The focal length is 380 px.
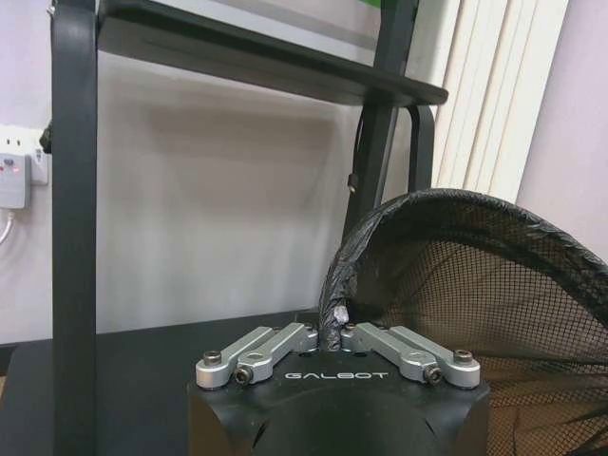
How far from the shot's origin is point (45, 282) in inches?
25.68

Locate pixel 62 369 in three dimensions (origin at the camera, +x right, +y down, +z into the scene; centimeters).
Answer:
(-26.4, 14.6, 39.9)

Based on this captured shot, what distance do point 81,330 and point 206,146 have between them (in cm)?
41.7

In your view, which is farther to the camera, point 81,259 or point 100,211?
point 100,211

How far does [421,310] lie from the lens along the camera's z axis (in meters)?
0.298

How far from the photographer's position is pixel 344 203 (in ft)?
2.976

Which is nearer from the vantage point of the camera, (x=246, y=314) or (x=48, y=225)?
(x=48, y=225)

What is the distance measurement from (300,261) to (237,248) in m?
0.166

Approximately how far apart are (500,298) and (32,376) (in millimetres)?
635

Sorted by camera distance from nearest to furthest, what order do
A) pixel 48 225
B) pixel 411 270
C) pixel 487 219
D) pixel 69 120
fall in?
pixel 487 219 → pixel 411 270 → pixel 69 120 → pixel 48 225

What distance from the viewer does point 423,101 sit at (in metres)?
0.591

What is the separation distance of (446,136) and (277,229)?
41.6 cm

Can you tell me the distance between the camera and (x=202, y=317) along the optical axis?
31.97 inches

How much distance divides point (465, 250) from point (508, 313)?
56mm

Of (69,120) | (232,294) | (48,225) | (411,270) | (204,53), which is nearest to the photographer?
(411,270)

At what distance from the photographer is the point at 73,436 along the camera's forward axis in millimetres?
411

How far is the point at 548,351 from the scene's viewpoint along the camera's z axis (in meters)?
0.260

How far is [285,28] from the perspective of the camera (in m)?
0.721

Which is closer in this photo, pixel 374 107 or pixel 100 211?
pixel 100 211

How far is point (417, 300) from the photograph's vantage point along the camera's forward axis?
0.298 meters

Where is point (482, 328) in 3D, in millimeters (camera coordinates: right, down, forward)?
(134, 72, 285)

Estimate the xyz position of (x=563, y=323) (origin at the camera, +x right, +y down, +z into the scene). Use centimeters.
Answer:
(17.9, 6.3, 25.9)

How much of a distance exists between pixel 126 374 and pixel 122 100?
1.486 ft
